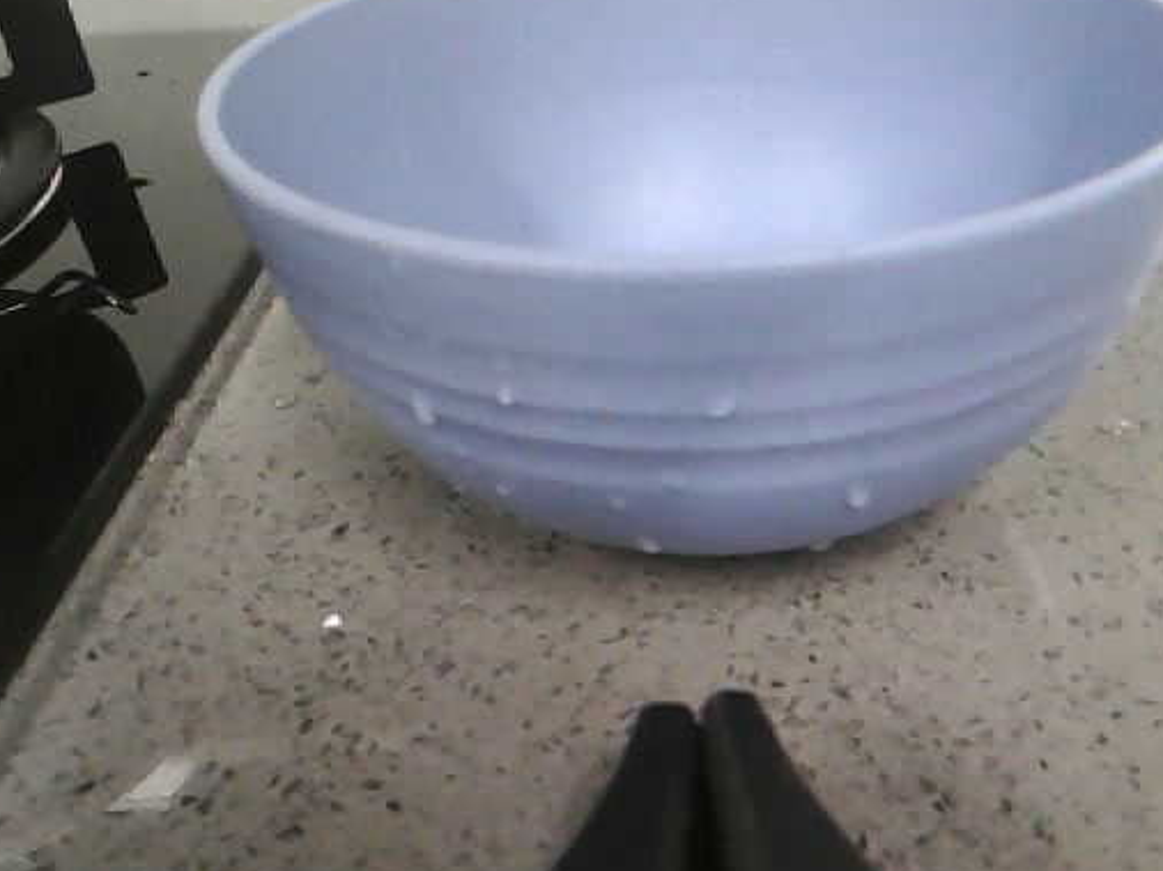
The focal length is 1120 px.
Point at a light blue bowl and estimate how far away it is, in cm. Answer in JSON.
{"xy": [844, 205], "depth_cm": 24.1}
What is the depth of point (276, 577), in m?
0.190
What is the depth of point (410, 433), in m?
0.152
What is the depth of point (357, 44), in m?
0.202
